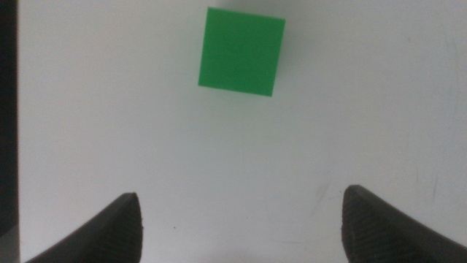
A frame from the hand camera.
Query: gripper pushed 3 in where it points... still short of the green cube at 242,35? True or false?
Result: true
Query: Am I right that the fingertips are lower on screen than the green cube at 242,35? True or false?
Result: true
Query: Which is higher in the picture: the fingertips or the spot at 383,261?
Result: the fingertips
